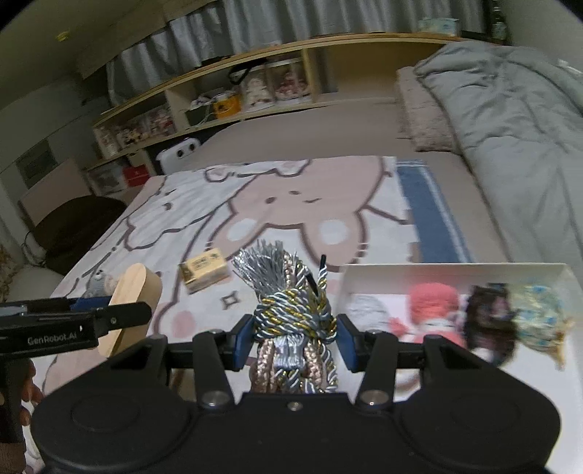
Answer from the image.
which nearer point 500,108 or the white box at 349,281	white box at 349,281
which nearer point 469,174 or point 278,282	point 278,282
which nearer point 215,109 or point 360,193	point 360,193
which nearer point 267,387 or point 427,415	point 427,415
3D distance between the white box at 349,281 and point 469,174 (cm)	46.4
